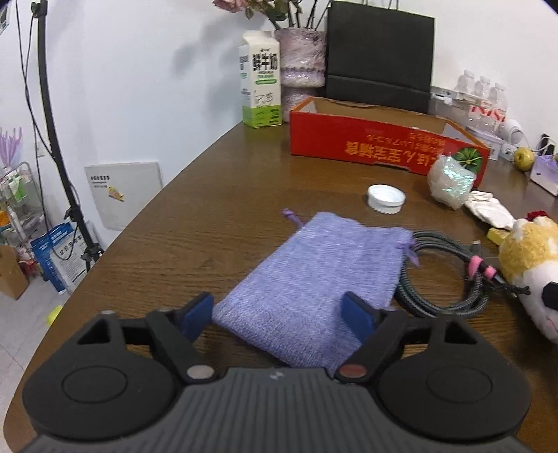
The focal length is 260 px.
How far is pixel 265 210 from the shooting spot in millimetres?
261

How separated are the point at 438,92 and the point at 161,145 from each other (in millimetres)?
848

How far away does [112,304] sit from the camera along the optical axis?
0.160m

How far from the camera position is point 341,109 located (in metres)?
0.521

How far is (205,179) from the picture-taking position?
1.065 ft

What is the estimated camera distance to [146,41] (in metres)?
0.571

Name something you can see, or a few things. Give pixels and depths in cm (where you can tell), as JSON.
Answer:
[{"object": "coiled braided cable", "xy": [450, 279]}, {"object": "black paper bag", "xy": [380, 56], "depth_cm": 45.1}, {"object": "brown wooden table", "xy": [195, 223], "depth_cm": 24.4}, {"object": "white bottle cap", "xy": [386, 199], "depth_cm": 24.9}, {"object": "purple pouch", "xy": [307, 279], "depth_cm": 16.8}, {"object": "milk carton", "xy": [260, 80], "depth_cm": 48.7}]

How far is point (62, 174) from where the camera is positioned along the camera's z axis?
0.467 metres

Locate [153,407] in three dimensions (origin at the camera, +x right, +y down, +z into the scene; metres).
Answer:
(-0.027, 0.038, 0.043)

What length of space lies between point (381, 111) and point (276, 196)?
15.14 inches

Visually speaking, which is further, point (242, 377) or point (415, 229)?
point (415, 229)

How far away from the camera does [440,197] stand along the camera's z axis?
0.263 m

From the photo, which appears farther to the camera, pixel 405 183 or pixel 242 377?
pixel 405 183

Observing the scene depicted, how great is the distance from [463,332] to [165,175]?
3.083 ft

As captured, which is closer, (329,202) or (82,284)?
(82,284)

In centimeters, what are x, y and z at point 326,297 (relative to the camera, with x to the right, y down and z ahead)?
(3.0, 4.0, 15.5)

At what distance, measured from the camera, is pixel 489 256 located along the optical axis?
19.7cm
